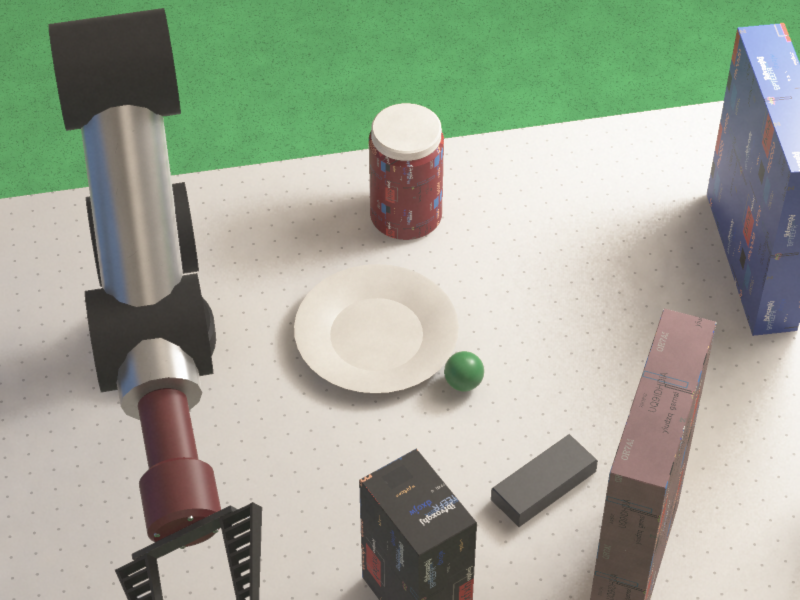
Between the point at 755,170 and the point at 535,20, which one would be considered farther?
the point at 535,20

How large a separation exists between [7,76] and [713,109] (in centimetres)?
176.9

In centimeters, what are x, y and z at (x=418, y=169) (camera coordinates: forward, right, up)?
(201.5, 2.0, 14.2)

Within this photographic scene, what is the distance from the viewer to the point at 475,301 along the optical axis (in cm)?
205.2

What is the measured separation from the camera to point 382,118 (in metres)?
2.028

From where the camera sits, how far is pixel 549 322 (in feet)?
6.670

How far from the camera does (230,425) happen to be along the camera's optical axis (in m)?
1.946

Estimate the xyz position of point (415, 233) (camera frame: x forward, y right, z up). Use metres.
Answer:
(2.095, 0.018, 0.075)

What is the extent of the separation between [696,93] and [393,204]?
5.323 feet

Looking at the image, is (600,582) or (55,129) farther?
(55,129)

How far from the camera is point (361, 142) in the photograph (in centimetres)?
346.7

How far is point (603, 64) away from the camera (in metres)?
3.600

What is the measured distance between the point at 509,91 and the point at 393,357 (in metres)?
1.637

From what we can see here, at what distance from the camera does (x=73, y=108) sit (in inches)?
62.00

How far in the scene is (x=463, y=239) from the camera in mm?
2110

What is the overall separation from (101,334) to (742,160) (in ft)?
2.483

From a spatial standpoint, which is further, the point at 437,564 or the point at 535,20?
the point at 535,20
